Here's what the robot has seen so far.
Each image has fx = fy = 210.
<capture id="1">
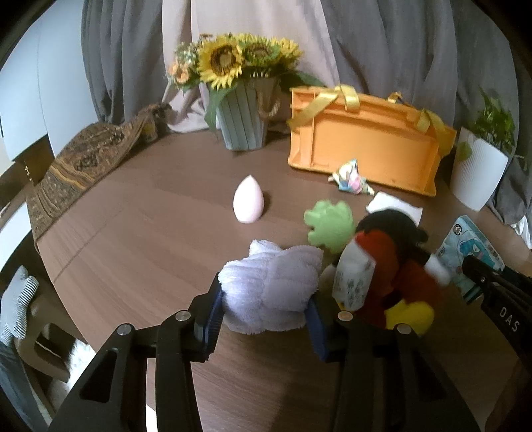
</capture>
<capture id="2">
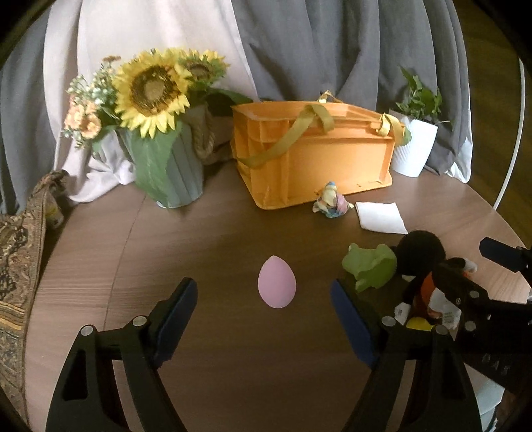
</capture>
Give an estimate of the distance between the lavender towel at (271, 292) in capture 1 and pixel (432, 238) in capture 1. 264 mm
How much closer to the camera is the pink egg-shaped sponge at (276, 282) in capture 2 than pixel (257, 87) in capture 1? 138 mm
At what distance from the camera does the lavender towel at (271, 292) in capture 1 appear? 85 mm
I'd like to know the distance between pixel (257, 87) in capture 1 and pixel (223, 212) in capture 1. 250 mm
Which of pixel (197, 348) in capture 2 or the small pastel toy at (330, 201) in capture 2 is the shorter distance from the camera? pixel (197, 348) in capture 2
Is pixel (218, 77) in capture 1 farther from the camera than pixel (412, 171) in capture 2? no
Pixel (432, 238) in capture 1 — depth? 212 mm
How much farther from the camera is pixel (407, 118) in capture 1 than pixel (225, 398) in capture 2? 90 mm
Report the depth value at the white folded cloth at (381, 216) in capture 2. 289 mm
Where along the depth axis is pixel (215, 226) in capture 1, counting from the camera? 245 mm
